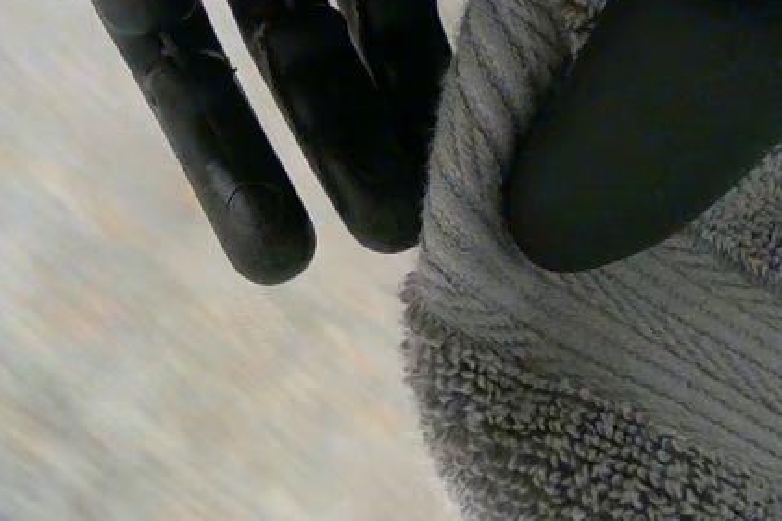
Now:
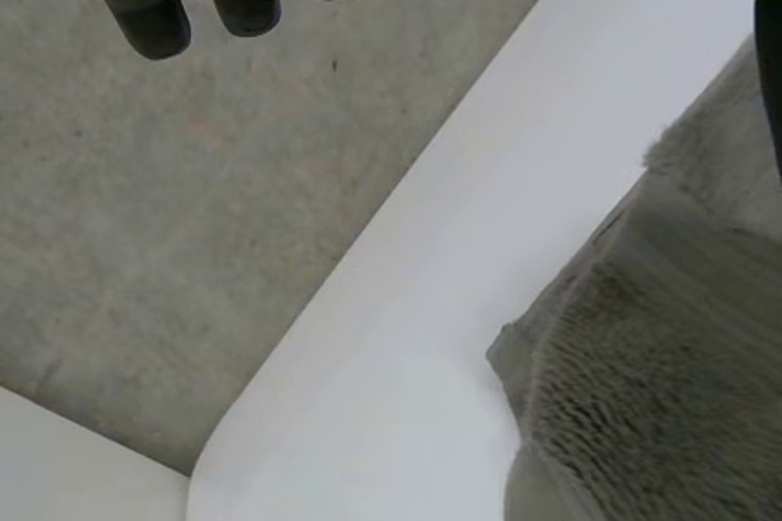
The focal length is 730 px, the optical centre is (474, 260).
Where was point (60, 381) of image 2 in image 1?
out of view
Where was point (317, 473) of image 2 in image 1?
out of view
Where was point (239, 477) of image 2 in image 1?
out of view
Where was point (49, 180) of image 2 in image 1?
[245, 469]
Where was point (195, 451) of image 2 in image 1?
out of view
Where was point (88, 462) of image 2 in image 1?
out of view
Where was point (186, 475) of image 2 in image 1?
out of view
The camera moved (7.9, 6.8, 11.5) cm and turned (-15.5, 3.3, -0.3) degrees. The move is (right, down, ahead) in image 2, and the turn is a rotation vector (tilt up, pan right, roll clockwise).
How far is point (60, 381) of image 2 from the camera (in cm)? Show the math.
Match in image 1: out of view, so can't triangulate
Estimated depth: about 59.1 cm
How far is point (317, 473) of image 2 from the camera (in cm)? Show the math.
Match in image 1: out of view, so can't triangulate
Estimated depth: about 42.0 cm
